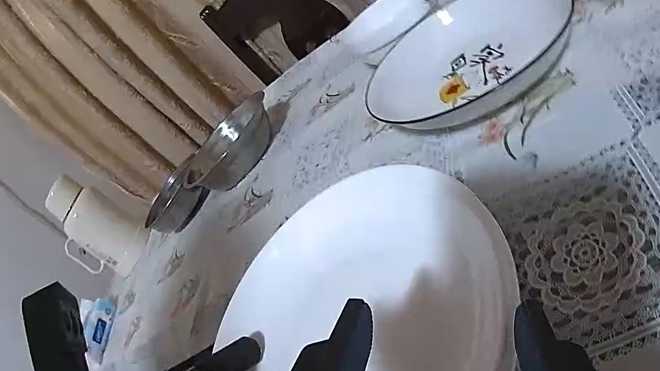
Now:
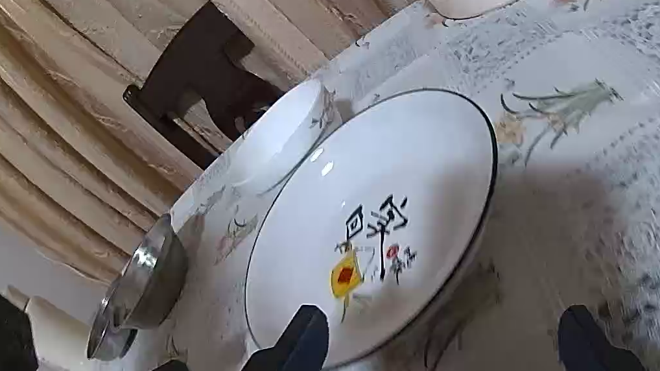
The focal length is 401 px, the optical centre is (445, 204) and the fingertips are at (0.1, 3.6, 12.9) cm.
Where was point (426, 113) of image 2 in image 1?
out of view
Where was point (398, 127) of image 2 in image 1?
[497, 2]
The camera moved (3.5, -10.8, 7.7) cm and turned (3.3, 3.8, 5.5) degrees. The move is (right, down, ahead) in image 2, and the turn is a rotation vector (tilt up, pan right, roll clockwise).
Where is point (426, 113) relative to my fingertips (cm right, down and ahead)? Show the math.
Same point in image 1: out of view, so can't triangulate
Estimated depth ≈ 23.0 cm
Right of the camera ≈ -1.1 cm
Down from the camera ≈ -5.4 cm
From the fingertips = (right, down, depth) − fingertips = (-1.1, -5.4, 23.0) − (0.1, 3.6, 12.9) = (-1.2, -9.0, 10.1) cm
If I closed now, would that point be between the fingertips? no
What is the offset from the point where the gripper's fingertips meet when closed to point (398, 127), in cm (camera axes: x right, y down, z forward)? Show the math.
Same point in image 1: (497, 2)
Lens distortion: too large to triangulate
Estimated depth ≈ 24.6 cm
Right of the camera = (x − centre x) × depth ÷ focal length = (398 − 445) × 24.6 ÷ 401 = -2.9 cm
Down from the camera = (y − centre y) × depth ÷ focal length = (127 − 204) × 24.6 ÷ 401 = -4.7 cm
From the fingertips = (right, down, depth) − fingertips = (-2.9, -4.7, 24.6) − (0.1, 3.6, 12.9) = (-3.0, -8.3, 11.7) cm
If I closed now, would that point be between the fingertips? no
